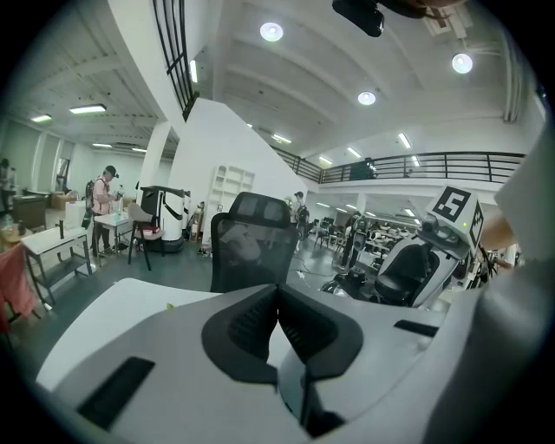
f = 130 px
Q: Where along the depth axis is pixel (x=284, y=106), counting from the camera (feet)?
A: 16.5 feet
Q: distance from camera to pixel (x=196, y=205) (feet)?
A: 10.2 feet
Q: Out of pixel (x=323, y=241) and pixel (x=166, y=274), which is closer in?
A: pixel (x=166, y=274)
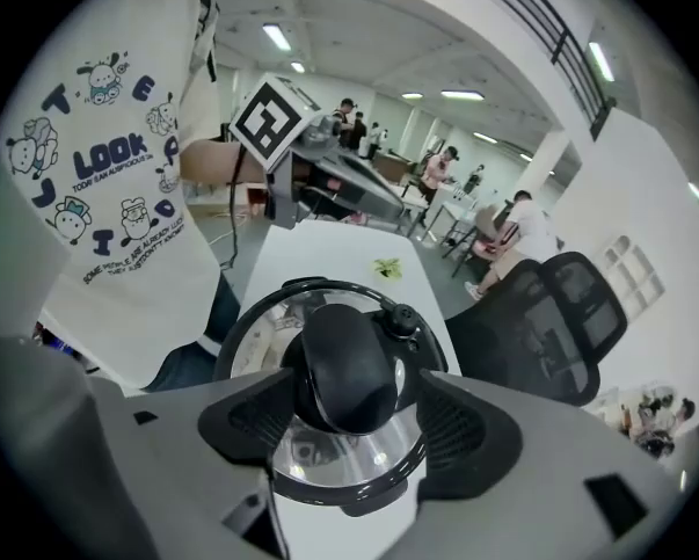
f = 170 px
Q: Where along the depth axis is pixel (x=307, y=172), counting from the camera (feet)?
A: 0.5 feet
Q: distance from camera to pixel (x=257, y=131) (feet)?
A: 0.4 feet
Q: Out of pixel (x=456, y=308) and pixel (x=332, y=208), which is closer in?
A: pixel (x=332, y=208)
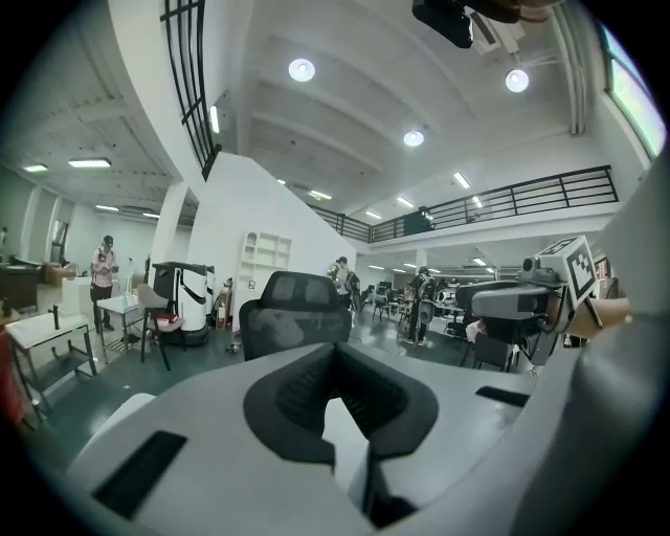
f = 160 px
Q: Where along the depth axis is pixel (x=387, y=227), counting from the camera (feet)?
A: 19.9 feet
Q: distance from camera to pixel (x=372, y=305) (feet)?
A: 19.9 feet
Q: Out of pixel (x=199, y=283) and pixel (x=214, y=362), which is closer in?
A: pixel (x=214, y=362)
